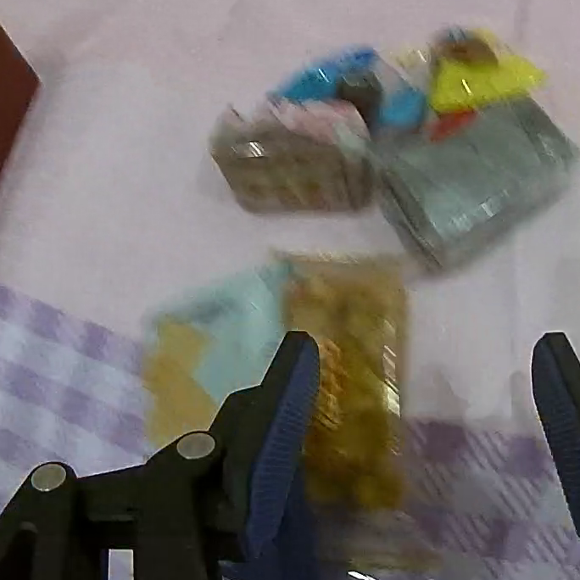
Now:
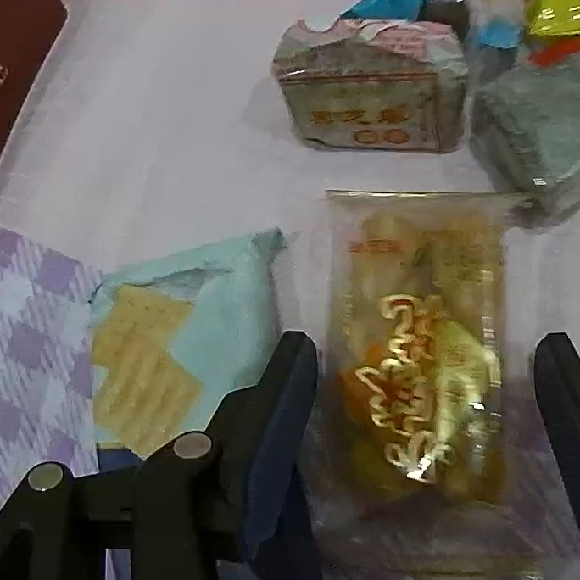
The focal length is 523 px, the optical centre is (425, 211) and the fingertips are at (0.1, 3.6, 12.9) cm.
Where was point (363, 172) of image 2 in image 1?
[292, 234]
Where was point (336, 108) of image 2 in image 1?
[264, 181]
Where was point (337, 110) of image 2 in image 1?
[266, 184]
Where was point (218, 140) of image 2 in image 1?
[173, 206]
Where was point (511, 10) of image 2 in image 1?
[423, 81]
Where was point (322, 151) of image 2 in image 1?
[258, 216]
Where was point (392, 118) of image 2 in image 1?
[311, 188]
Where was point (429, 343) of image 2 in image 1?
[344, 380]
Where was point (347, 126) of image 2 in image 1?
[276, 196]
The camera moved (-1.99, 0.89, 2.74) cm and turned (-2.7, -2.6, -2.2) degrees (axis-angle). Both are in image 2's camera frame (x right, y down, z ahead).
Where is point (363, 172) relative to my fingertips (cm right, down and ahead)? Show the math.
Match in image 1: (292, 234)
Lens distortion: too large to triangulate
Depth ~ 14.9 cm
Right of the camera = (x - centre x) * depth / focal length = (363 - 425) * 14.9 / 523 = -1.8 cm
Down from the camera = (y - centre y) * depth / focal length = (172 - 211) * 14.9 / 523 = -1.1 cm
Offset = (right, down, depth) - fingertips = (-1.8, -1.1, 14.9) - (0.1, 3.6, 12.9) = (-1.9, -4.7, 2.0) cm
If I closed now, would that point be between the fingertips? no
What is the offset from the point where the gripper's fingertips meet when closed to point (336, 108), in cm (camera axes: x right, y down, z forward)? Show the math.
Match in image 1: (264, 181)
Lens distortion: too large to triangulate
Depth ~ 13.8 cm
Right of the camera = (x - centre x) * depth / focal length = (336 - 425) * 13.8 / 523 = -2.3 cm
Down from the camera = (y - centre y) * depth / focal length = (108 - 211) * 13.8 / 523 = -2.7 cm
Offset = (right, down, depth) - fingertips = (-2.3, -2.7, 13.8) - (0.1, 3.6, 12.9) = (-2.4, -6.3, 0.9) cm
If I closed now, would that point be between the fingertips? no
